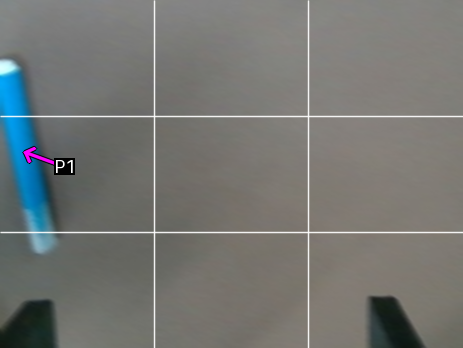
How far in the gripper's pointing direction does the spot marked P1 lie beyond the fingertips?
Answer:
Looks like 17 cm.
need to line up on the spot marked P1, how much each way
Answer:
The move is 13 cm to the left and 2 cm up.
